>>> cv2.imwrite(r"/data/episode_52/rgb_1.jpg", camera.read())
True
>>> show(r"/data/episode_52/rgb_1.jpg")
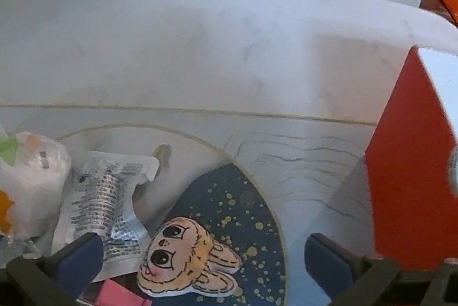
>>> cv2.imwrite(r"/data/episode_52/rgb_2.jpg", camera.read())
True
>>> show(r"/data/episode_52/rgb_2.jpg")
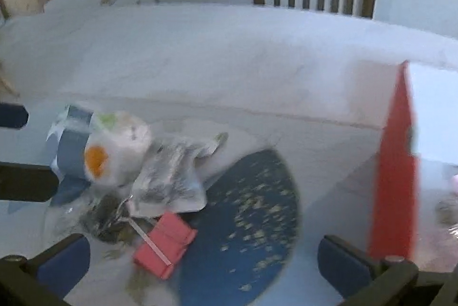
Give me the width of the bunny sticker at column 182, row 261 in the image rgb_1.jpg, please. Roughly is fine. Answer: 59 millimetres.
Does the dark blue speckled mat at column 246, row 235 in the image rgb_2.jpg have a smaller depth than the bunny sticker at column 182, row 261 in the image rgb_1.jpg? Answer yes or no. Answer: No.
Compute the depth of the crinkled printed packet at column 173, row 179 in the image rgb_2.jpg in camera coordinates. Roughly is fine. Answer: 328 millimetres.
